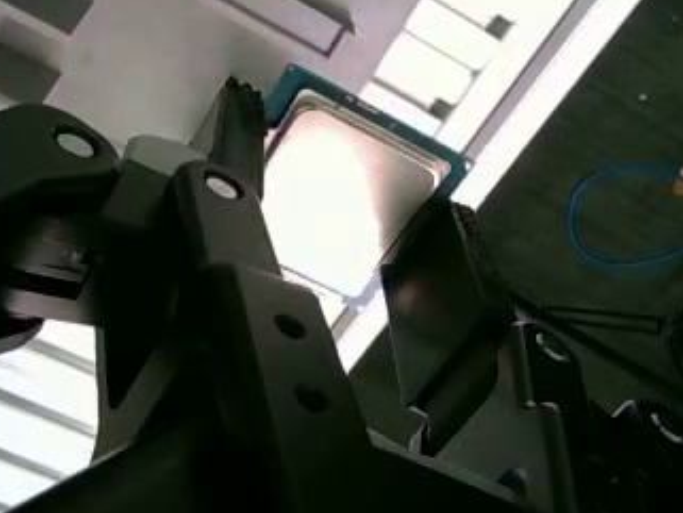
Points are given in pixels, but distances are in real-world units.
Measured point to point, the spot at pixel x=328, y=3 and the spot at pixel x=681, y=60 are 107 cm apart.
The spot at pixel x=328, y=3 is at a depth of 32 cm.
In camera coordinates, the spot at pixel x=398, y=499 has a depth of 8 cm.
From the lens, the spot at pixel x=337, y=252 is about 16 cm away.
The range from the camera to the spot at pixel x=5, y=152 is 10 cm.
